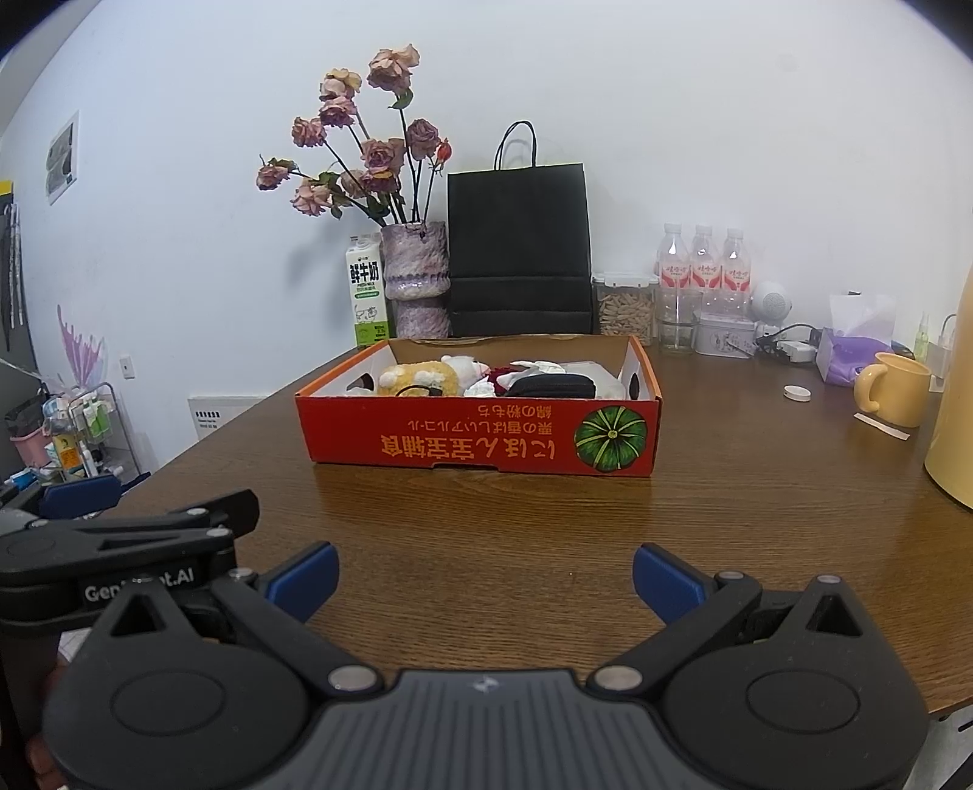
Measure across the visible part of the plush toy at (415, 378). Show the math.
True span ≈ 9.5 cm
Edges: (378, 379), (458, 378)
Span in the image = √((458 − 378)² + (379 − 378)²) = 80 px
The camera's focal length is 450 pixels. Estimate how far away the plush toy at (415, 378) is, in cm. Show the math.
Distance = focal length × true span / span in the image = 450 × 9.5 / 80 = 53.4 cm
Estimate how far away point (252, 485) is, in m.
0.405
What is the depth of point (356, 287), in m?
0.857
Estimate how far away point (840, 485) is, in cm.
32.3
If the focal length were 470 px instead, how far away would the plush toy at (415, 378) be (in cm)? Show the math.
Distance = focal length × true span / span in the image = 470 × 9.5 / 80 = 55.8 cm
